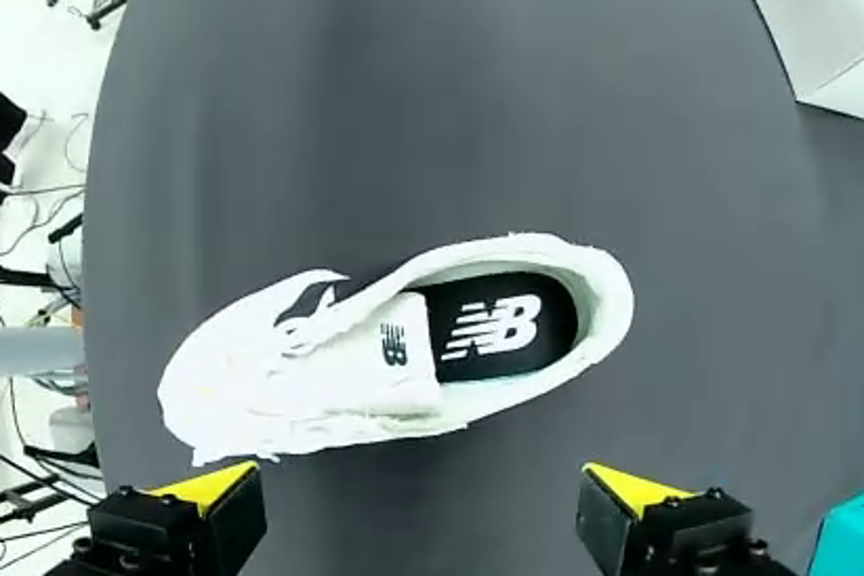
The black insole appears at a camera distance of 242 mm.
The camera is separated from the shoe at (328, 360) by 206 mm.
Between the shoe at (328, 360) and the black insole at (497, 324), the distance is 94 mm.
